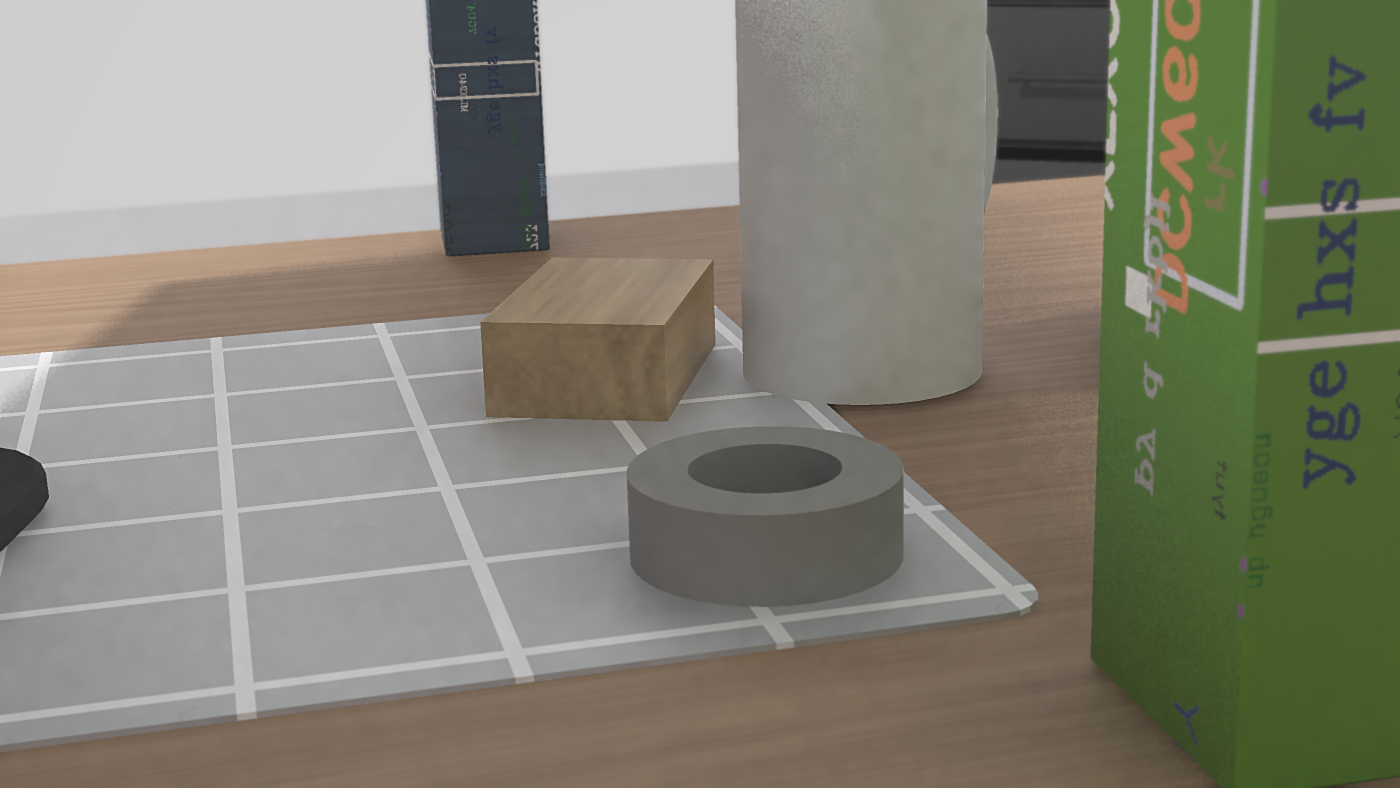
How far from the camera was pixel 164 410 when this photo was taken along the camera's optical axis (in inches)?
20.67

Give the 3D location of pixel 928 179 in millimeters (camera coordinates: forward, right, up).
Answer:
(499, 58, 54)

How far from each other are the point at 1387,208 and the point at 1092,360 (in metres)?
0.269

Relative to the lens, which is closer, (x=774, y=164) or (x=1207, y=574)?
(x=1207, y=574)

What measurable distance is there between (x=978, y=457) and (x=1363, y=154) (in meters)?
0.200

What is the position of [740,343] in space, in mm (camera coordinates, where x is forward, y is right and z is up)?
(575, 12, 15)

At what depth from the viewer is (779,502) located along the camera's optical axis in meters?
0.385

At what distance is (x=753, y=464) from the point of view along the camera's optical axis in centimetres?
42.2

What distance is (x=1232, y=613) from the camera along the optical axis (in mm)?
301

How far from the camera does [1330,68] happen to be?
0.276 meters

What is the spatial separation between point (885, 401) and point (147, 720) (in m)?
0.229

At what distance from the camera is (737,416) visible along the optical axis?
505mm

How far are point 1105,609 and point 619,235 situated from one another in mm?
410

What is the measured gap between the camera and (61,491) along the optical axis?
0.463 meters

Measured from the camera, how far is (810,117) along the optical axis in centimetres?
49.4

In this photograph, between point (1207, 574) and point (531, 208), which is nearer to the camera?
point (1207, 574)
